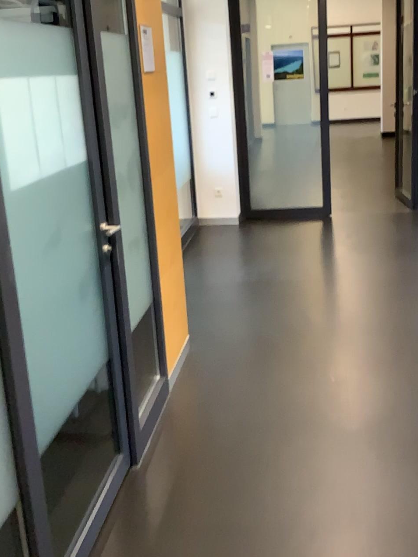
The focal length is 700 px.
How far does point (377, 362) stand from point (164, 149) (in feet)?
5.21

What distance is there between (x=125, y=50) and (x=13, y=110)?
3.64ft

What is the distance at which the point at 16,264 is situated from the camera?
1.92 meters

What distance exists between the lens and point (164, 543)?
2.48 m

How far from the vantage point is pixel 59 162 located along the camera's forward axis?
7.58 feet

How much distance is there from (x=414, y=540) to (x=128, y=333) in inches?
52.1

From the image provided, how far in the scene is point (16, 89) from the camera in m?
1.98

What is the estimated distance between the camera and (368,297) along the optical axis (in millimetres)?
4710

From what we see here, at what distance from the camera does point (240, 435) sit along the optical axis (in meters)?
3.14

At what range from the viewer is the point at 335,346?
3989 millimetres

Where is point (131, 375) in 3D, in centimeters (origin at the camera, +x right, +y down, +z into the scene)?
(-33, 42, 311)

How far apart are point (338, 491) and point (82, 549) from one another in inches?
37.3

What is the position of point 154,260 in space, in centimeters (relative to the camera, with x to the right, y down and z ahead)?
(-26, -9, 346)

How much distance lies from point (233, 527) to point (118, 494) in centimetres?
48

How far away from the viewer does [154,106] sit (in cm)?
344

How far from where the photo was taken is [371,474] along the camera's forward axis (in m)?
2.76

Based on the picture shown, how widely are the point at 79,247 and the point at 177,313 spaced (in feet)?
4.24

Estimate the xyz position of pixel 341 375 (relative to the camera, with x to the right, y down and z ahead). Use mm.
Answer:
(682, 499, 3621)
